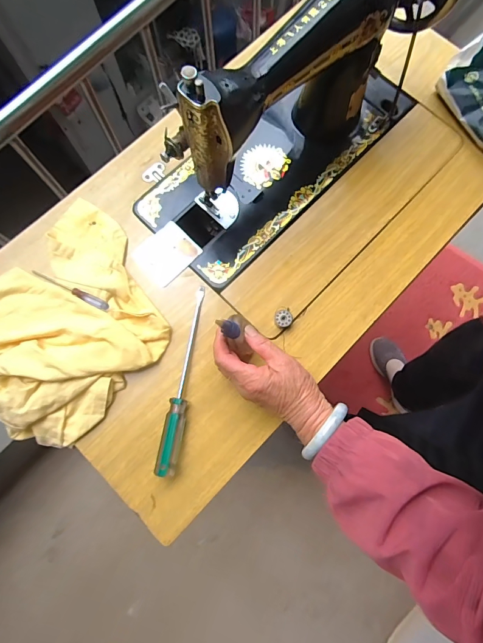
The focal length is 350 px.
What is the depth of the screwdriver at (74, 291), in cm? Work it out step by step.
Edge pixels: (32, 272), (108, 308)
Real size across the line of sight ~ 10.9 cm
Size in the image = sqrt((108 - 32)**2 + (308 - 272)**2) = 84 px
Depth = focal length * real size / size in the image = 350 * 10.9 / 84 = 45.4 cm
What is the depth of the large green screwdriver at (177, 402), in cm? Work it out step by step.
Edge pixels: (205, 290), (163, 478)
Real size across the line of sight ~ 23.9 cm
Size in the image = sqrt((205 - 163)**2 + (478 - 290)**2) = 193 px
Depth = focal length * real size / size in the image = 350 * 23.9 / 193 = 43.3 cm
